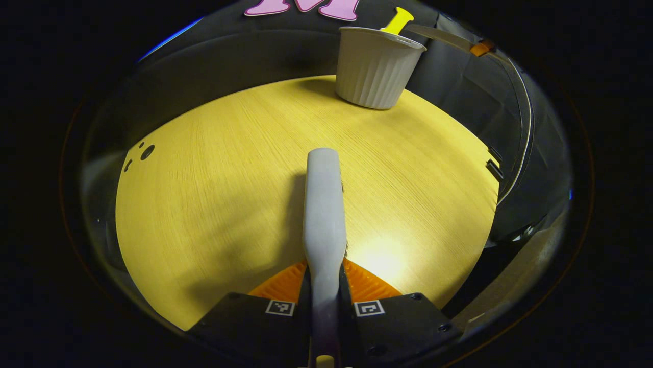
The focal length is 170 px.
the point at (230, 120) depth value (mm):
268
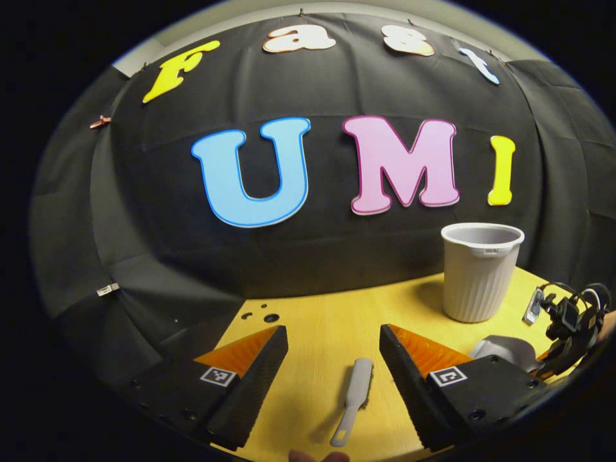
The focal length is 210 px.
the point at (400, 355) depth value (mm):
86
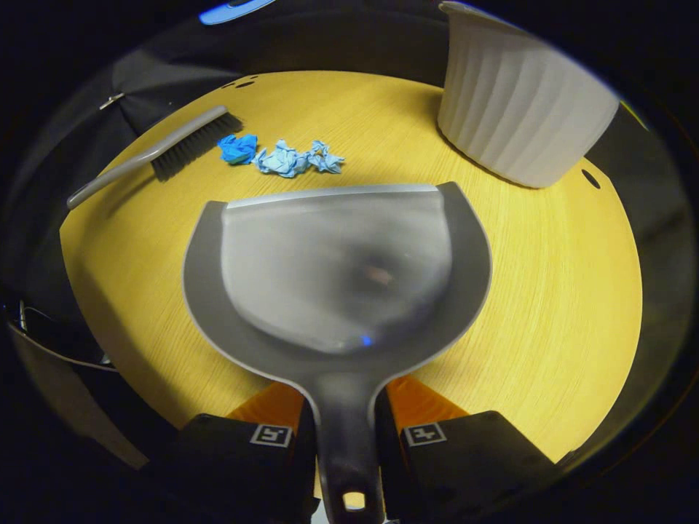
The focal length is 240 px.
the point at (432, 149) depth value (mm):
239
